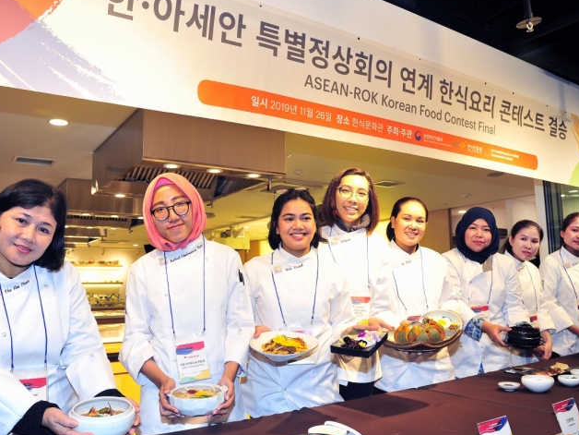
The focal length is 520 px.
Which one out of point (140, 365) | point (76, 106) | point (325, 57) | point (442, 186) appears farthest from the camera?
point (442, 186)

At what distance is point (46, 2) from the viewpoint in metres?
2.07

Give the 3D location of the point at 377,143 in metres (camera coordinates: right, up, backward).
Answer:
(0.54, 0.45, -3.17)

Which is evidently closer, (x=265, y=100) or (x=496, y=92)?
(x=265, y=100)

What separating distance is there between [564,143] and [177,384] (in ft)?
13.0

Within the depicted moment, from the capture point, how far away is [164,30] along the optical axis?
2.37 m

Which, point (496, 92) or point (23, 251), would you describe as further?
point (496, 92)

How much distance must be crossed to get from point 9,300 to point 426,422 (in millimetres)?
1378

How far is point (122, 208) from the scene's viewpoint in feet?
20.2

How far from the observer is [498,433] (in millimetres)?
1394

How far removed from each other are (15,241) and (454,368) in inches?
98.5

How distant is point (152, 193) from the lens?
2.05 meters

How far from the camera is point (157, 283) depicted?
205cm

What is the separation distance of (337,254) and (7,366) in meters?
1.57

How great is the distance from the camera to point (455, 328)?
2.28 m

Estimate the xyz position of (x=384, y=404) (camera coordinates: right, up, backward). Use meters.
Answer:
(0.34, -0.67, -1.88)

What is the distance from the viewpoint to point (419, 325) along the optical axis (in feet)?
7.09

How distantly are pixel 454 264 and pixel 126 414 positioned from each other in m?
2.39

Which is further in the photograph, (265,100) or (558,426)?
(265,100)

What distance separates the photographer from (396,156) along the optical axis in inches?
214

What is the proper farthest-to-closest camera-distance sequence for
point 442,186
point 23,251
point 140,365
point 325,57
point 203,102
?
1. point 442,186
2. point 325,57
3. point 203,102
4. point 140,365
5. point 23,251

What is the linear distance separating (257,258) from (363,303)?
0.61 metres

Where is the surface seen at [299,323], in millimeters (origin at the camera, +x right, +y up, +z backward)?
(43, -470, -2309)
